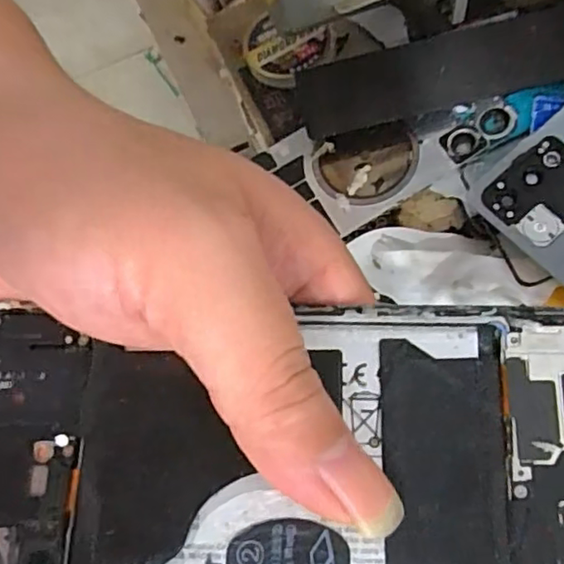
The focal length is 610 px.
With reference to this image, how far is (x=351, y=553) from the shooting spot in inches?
4.68

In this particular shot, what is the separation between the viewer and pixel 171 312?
112mm

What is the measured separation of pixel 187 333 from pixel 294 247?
0.037 metres

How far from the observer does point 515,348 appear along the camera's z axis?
0.130 metres

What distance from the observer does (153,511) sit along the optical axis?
5.03 inches

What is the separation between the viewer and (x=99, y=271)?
11.3 centimetres

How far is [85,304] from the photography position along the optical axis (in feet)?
0.381

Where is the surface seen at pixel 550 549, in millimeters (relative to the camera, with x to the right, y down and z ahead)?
(54, 54, 113)

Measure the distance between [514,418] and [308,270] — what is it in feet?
0.185

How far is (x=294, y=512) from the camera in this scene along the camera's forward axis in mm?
123

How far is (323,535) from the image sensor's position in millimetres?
121

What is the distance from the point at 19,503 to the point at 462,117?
0.844 feet

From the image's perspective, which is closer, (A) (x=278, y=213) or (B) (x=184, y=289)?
(B) (x=184, y=289)

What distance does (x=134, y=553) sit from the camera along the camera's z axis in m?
0.125

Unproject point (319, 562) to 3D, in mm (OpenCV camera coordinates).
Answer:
(8, 58, 119)

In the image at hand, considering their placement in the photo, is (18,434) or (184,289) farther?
(18,434)

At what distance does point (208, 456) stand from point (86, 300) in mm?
42

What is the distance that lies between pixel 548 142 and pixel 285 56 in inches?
5.87

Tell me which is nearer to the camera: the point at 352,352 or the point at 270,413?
the point at 270,413

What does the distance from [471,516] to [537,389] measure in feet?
0.103

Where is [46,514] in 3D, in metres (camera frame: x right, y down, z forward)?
(-0.049, 0.050, 0.130)
